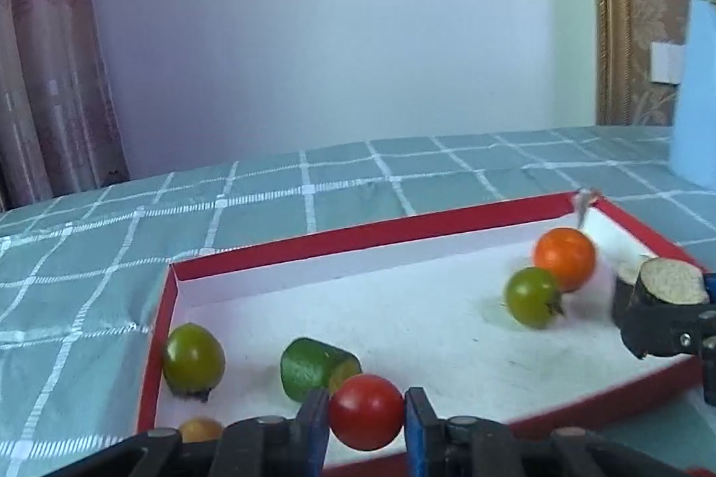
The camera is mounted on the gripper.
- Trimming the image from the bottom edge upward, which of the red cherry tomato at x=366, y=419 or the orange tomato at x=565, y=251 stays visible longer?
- the orange tomato
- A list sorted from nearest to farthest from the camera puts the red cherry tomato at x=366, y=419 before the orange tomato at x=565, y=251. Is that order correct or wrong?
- correct
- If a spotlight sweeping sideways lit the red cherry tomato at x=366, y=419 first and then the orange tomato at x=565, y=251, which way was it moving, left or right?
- right
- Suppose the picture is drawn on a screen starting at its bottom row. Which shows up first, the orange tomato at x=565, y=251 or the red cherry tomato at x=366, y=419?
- the red cherry tomato
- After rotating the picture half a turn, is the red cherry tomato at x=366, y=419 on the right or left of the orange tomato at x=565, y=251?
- right
